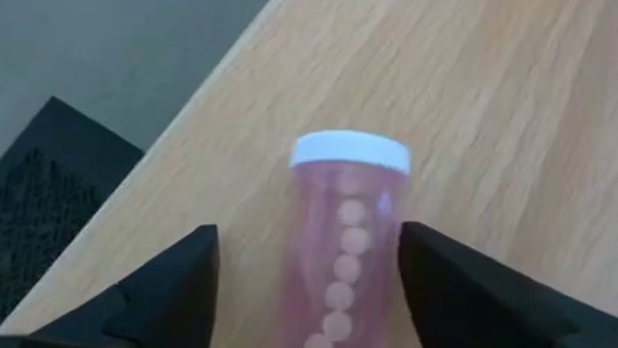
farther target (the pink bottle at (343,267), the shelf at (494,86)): The shelf.
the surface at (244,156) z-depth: 11.9 cm.
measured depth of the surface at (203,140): 11.9 cm.
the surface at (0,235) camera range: 53.7 cm.
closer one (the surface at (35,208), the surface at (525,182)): The surface at (525,182).
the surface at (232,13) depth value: 126.3 cm.
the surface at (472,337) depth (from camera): 7.8 cm.
